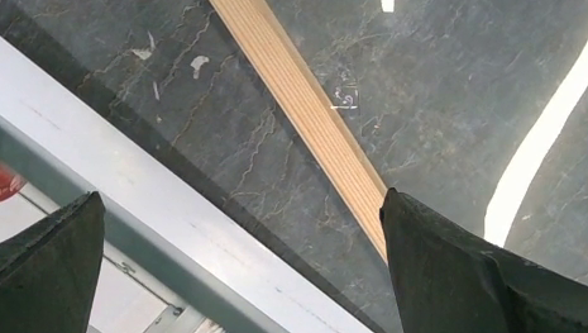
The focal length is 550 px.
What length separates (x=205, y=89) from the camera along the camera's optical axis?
9.66 inches

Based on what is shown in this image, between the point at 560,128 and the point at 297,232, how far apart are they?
13.8 centimetres

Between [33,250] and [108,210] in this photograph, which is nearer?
[33,250]

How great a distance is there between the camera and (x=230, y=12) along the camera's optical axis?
238 mm

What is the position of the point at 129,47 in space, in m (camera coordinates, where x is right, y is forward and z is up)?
(-0.073, 0.236, 0.053)

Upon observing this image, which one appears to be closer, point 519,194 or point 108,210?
point 108,210

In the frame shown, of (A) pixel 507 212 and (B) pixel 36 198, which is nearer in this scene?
(B) pixel 36 198

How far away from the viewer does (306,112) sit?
0.836 feet

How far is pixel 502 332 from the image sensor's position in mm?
84

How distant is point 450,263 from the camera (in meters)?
0.104

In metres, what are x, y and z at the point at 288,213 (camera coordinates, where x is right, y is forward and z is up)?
(-0.003, 0.267, -0.022)

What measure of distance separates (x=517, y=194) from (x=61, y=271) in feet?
0.765

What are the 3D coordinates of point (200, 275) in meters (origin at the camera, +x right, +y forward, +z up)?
(-0.044, 0.256, -0.051)

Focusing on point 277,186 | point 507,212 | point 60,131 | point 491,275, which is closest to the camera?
point 491,275

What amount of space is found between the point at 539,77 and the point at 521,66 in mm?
11

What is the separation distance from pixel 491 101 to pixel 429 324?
17.5cm

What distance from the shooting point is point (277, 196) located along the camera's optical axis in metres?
0.264

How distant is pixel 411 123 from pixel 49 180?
0.166 metres

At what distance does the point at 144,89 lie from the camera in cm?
24.1

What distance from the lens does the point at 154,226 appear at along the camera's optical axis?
0.802ft

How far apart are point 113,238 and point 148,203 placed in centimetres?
2.3

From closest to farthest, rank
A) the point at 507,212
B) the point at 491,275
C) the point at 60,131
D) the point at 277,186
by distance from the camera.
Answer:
the point at 491,275
the point at 60,131
the point at 277,186
the point at 507,212

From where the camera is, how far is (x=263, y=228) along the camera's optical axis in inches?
10.53
